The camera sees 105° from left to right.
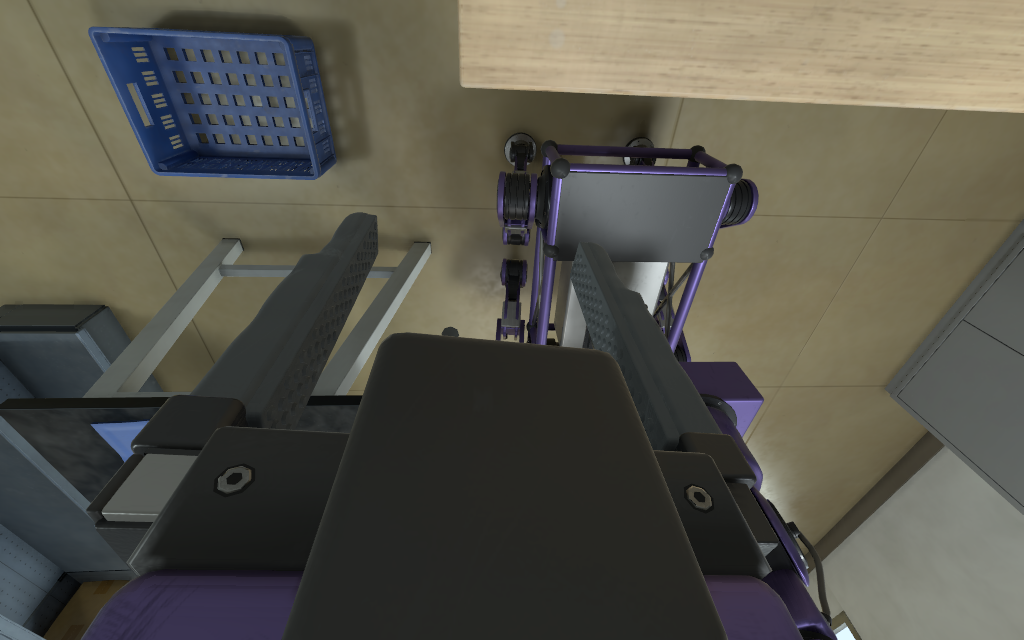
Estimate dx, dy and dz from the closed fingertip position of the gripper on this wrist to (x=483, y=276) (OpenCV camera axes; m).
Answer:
(-0.087, -0.123, 1.238)

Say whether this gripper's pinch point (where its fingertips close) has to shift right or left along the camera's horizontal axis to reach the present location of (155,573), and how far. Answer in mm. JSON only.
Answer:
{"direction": "left", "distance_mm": 26}

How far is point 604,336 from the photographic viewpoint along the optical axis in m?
0.128

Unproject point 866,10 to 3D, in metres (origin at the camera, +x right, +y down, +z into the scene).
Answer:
(0.260, -0.227, 0.292)

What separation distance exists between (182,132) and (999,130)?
2.372 meters

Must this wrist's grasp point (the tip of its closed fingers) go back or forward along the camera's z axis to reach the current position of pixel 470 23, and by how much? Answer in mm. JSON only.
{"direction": "forward", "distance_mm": 118}

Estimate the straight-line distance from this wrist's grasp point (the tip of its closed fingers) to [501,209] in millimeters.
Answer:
618

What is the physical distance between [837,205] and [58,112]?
229.3cm

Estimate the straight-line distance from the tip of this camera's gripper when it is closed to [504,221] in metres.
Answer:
0.699

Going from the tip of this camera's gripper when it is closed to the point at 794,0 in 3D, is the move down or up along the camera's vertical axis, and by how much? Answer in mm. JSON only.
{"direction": "up", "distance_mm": 199}

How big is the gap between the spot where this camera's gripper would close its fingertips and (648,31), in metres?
0.249

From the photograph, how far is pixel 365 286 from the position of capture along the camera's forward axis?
1400mm

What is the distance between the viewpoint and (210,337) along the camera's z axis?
148.8 centimetres

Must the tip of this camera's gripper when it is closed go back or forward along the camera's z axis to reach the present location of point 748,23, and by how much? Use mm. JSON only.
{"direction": "forward", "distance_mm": 127}

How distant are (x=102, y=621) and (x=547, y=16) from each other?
1.157 feet

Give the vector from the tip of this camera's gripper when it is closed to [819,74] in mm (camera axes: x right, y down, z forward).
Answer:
(256, -163, 149)

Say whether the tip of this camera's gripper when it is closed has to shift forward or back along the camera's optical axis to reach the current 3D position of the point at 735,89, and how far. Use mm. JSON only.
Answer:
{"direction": "forward", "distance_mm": 152}

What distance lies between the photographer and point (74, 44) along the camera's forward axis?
968 mm

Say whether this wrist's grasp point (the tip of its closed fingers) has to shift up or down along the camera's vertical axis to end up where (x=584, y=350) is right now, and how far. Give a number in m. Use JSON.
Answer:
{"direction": "down", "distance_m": 0.034}

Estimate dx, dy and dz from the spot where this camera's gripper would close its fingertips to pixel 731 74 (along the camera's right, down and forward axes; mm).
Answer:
(185, -161, 146)
